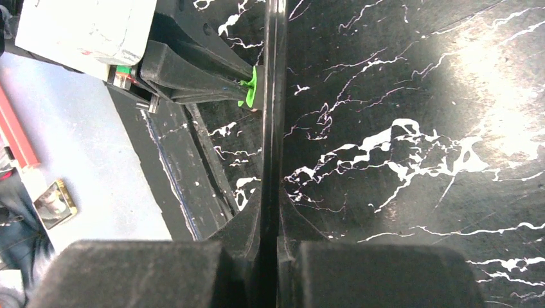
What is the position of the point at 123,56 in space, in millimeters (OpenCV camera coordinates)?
(-64, -43, 118)

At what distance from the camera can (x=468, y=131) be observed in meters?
0.209

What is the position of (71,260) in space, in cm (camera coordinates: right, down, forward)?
(-2.4, 1.2, 3.3)

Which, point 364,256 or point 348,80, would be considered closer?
point 364,256

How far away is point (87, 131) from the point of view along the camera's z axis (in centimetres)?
46.4

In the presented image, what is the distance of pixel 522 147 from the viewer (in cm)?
19.6

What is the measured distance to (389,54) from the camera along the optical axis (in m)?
0.221

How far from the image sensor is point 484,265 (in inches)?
8.98

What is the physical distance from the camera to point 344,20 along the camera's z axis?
0.756 ft

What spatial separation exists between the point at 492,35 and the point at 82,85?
20.31 inches

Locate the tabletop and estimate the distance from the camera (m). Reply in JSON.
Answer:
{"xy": [398, 128], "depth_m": 0.232}

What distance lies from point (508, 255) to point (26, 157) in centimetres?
79.7

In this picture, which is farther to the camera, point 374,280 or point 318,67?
point 318,67

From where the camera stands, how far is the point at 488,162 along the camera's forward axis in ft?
0.682

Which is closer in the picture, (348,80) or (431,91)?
(431,91)

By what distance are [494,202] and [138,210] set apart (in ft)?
1.515

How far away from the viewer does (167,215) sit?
41.7cm

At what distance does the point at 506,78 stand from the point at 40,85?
669 mm
